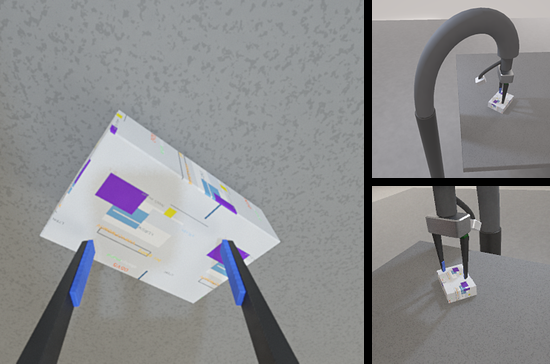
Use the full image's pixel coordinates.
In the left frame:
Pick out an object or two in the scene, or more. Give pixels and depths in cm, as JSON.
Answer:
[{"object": "box", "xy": [156, 214], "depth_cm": 12.0}]

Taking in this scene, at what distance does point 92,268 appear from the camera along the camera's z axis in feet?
0.602

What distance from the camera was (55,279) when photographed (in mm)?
187

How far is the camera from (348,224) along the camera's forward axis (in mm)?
180

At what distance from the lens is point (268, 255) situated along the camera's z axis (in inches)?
7.54

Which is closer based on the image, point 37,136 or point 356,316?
point 37,136

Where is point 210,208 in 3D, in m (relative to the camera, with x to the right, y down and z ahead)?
(0.014, 0.014, 0.121)

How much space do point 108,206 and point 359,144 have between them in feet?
0.476

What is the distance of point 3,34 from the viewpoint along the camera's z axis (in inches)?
3.82

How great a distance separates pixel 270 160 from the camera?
0.477 ft

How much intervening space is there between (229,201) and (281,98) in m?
0.059

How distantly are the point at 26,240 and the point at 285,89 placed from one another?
0.631ft

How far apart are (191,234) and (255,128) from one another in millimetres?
68

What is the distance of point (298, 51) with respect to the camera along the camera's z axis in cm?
11.5

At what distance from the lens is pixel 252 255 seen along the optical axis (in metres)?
0.143

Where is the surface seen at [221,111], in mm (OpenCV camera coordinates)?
(20, -37, 126)
